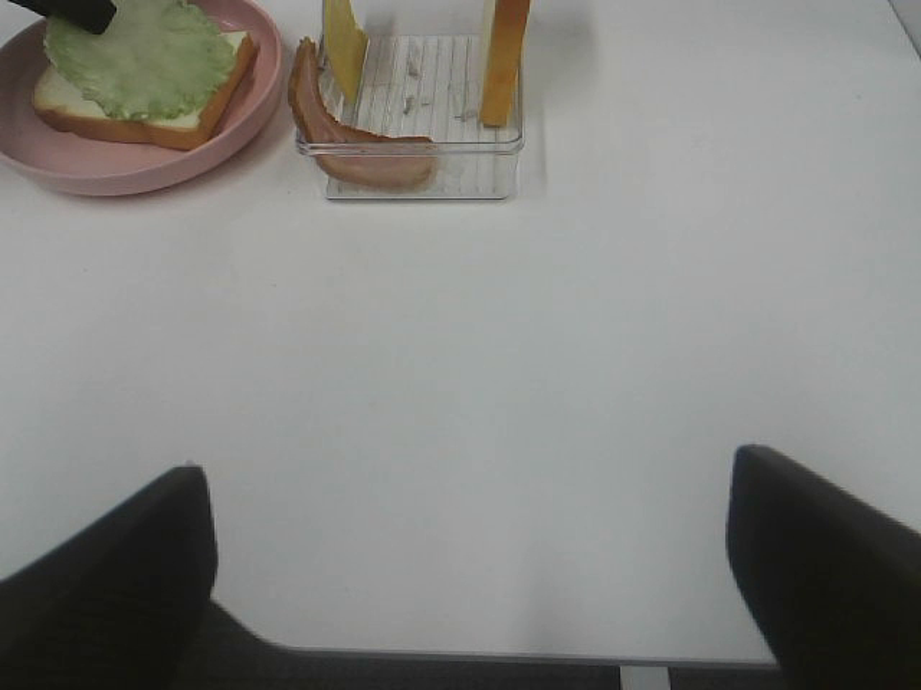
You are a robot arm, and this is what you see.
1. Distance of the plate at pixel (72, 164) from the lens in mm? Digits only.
462
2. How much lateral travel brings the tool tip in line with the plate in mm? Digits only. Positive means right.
-239
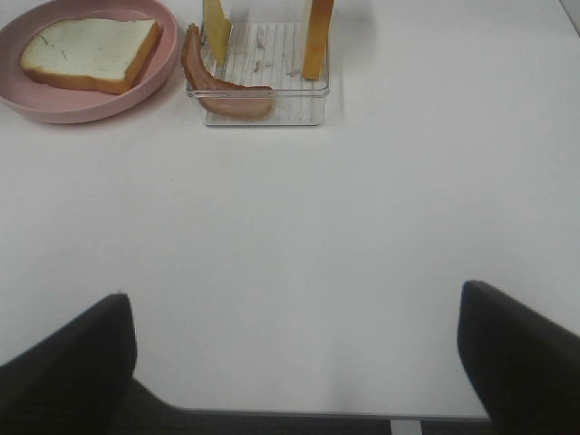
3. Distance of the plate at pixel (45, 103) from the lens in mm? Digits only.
462
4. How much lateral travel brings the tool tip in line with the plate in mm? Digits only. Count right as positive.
-239
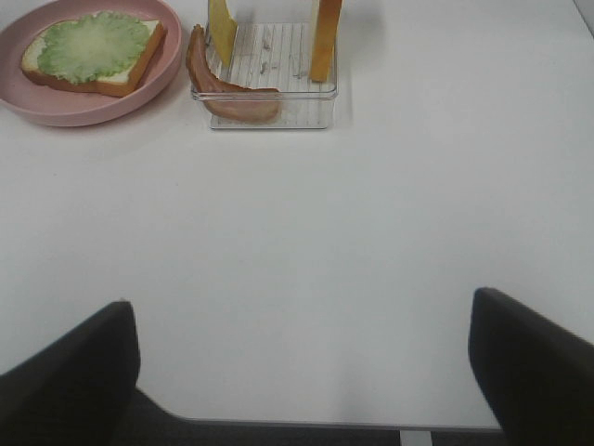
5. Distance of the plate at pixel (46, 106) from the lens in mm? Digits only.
462
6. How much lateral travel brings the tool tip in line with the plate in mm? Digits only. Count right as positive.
-239
